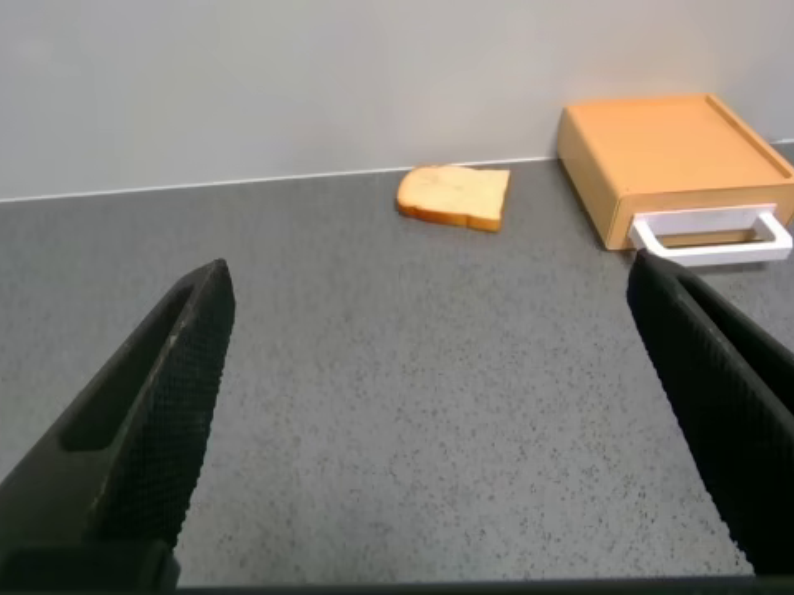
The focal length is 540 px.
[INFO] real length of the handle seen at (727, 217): 0.15 metres
